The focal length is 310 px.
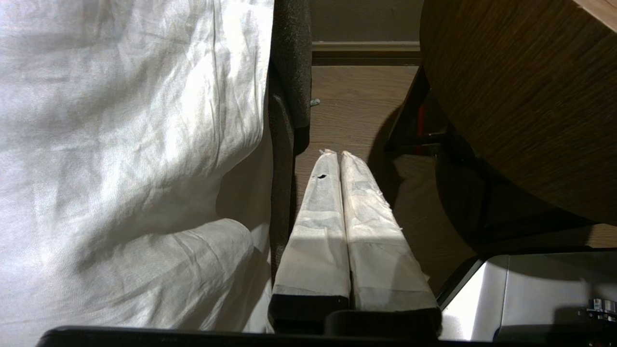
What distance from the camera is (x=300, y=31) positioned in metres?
0.446

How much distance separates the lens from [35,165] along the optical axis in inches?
4.42

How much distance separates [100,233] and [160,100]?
70mm

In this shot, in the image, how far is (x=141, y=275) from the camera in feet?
0.459

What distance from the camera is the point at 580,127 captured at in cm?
19.2

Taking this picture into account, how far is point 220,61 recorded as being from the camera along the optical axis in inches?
7.25

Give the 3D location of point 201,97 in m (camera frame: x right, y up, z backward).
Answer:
(-0.059, 0.042, -0.169)

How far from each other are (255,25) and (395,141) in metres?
0.510

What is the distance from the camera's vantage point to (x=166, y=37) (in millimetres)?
160

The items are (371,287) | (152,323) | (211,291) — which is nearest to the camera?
(371,287)

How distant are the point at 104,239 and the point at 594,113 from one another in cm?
25.8

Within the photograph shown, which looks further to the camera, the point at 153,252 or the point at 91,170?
the point at 153,252

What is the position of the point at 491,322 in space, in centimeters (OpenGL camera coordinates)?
(23.6, -19.1, -40.5)

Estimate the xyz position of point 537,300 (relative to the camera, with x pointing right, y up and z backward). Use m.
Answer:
(0.296, -0.162, -0.406)

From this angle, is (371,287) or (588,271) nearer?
(371,287)

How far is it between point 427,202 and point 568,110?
1.762 ft

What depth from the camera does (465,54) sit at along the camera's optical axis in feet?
0.793

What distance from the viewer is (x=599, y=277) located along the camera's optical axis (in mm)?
407

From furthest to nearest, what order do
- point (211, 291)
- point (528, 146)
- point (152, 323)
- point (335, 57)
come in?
point (335, 57), point (528, 146), point (211, 291), point (152, 323)

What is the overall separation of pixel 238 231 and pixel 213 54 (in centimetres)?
11.5

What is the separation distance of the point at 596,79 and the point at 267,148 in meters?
0.284

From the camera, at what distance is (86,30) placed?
0.418ft

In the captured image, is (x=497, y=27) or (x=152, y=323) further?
(x=497, y=27)
